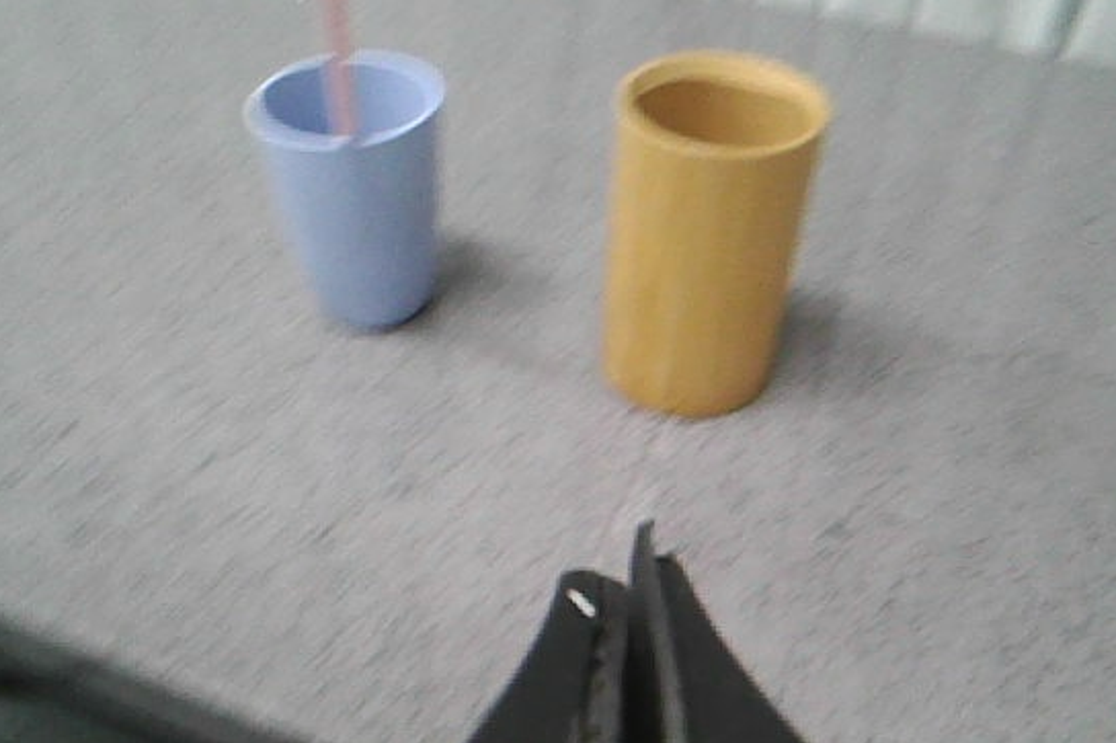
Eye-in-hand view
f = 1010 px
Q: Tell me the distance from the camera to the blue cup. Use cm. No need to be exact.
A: 42 centimetres
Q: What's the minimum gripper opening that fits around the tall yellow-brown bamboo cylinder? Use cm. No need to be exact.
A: 7 centimetres
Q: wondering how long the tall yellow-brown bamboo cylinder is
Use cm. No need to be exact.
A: 15 centimetres
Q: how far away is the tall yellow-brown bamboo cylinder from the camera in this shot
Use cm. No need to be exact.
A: 43 centimetres
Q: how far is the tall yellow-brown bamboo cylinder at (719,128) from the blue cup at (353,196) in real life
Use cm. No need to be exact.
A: 16 centimetres
